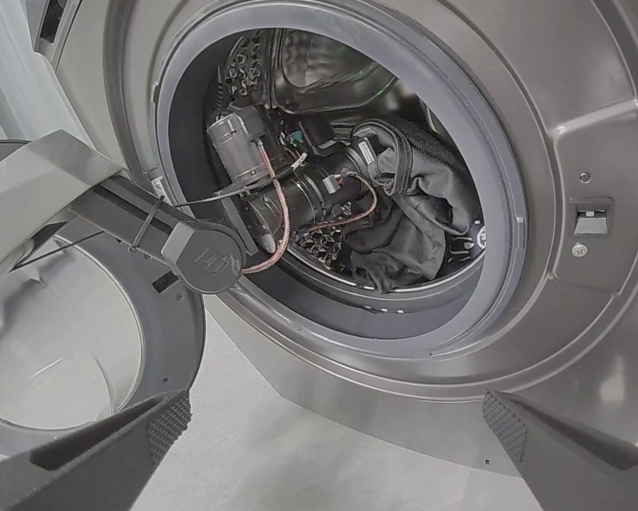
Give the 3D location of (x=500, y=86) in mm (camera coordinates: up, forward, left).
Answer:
(73, 114, -79)

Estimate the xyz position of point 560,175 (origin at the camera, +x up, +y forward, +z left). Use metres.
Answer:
(0.036, 0.123, -0.114)

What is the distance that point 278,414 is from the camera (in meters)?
0.64

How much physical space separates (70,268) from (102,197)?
0.558 feet

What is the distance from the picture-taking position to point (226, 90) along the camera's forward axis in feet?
0.90

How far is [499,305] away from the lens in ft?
0.61

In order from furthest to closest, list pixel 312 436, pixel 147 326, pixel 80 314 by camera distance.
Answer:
1. pixel 312 436
2. pixel 147 326
3. pixel 80 314

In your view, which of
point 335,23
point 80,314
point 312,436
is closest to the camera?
point 335,23

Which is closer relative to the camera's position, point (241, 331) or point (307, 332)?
point (307, 332)

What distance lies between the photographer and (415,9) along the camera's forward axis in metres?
0.11

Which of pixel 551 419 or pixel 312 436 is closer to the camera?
pixel 551 419

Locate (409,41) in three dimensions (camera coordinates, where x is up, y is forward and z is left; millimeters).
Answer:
(93, 117, -39)

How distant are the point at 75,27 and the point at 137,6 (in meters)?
0.11

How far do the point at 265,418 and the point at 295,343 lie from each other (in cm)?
34.7

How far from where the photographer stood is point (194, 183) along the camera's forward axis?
319 millimetres

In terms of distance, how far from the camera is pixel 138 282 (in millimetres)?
347

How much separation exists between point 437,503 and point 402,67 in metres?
0.56

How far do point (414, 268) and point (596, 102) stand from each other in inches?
10.36

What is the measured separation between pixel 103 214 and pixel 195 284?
87 mm

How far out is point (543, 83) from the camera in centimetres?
10.2

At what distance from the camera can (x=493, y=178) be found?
137mm

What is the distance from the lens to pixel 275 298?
1.198ft

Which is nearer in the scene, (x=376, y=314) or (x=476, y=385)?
(x=476, y=385)
